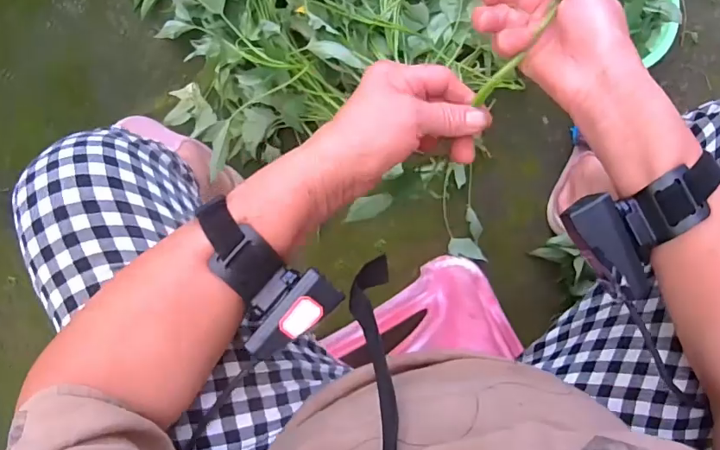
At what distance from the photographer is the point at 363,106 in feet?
1.11

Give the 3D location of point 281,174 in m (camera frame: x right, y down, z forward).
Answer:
(-0.048, -0.031, 0.327)

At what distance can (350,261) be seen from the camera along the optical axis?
83.2 cm

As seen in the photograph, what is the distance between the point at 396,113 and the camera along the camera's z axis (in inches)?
13.23

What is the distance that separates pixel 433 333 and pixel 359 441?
0.913ft

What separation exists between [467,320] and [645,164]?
323 millimetres

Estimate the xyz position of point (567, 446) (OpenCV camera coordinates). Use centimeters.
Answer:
(10.9, 11.3, 24.4)

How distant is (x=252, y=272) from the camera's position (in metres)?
0.32

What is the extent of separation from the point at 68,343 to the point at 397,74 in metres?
0.27

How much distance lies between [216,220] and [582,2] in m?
0.27

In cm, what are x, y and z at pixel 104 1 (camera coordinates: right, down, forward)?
(-46.6, -42.1, 84.5)

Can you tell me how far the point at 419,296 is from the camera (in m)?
0.69

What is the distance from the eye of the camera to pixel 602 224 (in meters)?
0.30

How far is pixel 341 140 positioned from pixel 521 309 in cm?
64.0

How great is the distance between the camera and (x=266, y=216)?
0.32 m

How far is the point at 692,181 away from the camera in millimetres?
271

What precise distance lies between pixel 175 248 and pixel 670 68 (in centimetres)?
83.9

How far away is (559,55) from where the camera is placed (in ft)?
1.05
